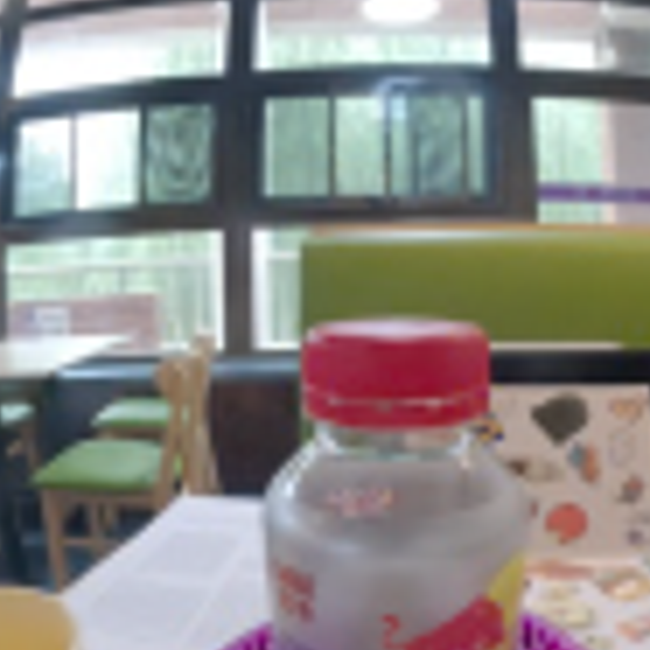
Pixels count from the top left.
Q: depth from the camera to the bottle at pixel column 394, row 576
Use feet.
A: 0.3
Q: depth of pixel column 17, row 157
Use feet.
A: 9.8
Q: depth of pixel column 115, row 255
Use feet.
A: 10.0
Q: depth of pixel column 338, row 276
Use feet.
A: 3.5
